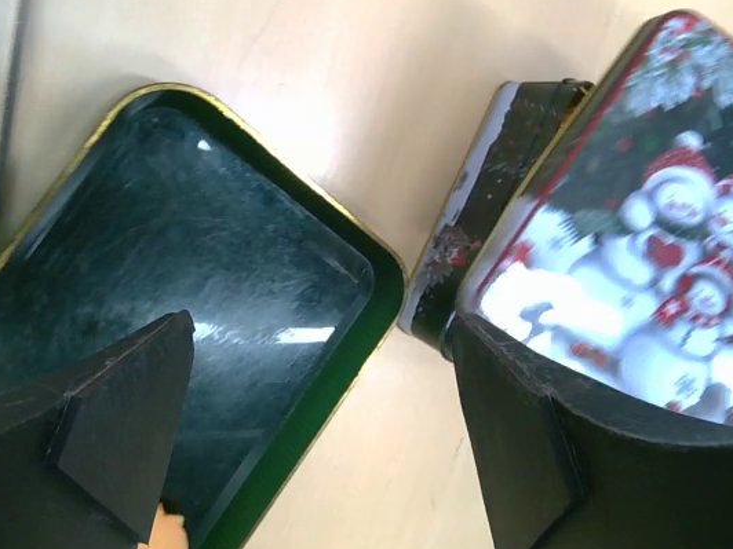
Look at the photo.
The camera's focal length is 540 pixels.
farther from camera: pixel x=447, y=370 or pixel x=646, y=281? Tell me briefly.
Pixel x=447, y=370 is farther.
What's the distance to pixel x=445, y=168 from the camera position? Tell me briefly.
Looks like 12.7 inches.
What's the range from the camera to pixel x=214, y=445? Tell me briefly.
Somewhere near 11.4 inches.
